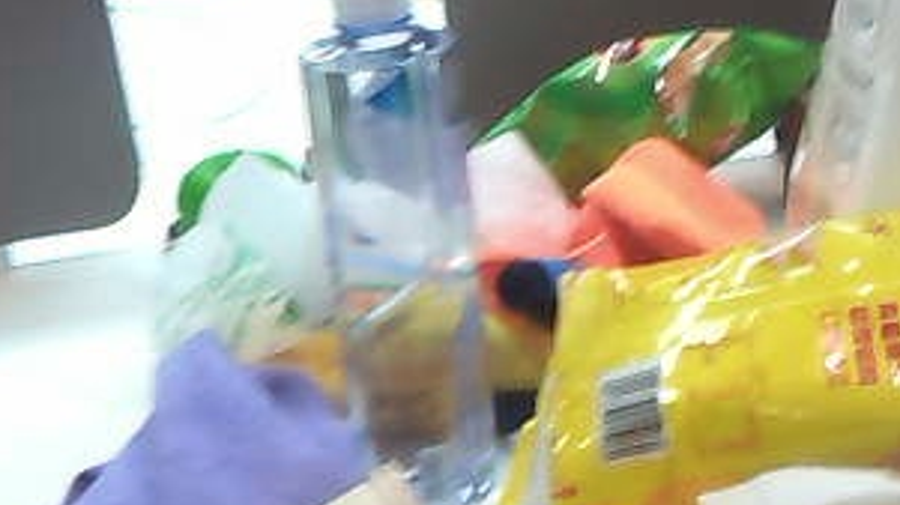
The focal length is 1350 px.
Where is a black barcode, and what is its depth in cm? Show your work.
Pixel: (632, 389)
Endpoints: (627, 365), (635, 457)
Size in pixels = sqrt((635 - 627)^2 + (457 - 365)^2) = 92 px
Real size: about 3.5 cm
Depth = focal length * real size / size in pixels = 1350 * 3.5 / 92 = 51.4 cm
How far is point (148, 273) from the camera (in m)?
0.861
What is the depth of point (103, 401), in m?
0.721
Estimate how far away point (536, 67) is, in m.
0.840
